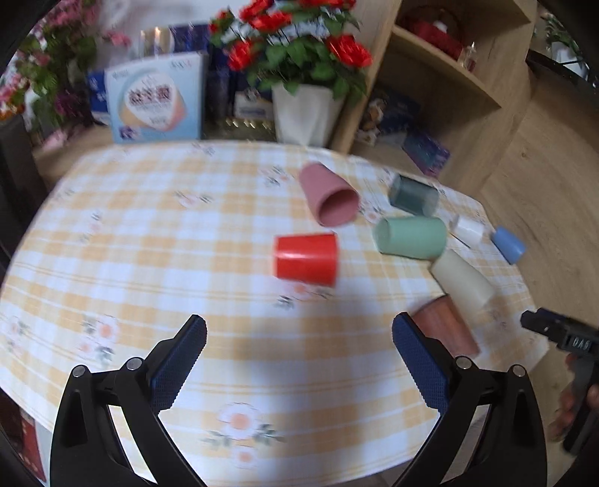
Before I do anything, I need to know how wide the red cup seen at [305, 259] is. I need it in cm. Just about 6.8cm.
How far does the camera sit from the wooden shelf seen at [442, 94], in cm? Looks like 57.9cm.
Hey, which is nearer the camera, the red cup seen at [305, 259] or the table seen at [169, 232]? The red cup is the nearer one.
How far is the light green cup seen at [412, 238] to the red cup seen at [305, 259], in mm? Around 174mm, point to point.
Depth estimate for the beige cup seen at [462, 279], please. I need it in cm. It's roughly 27.6cm from the lens.
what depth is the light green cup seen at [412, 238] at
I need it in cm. Somewhere near 30.7cm.
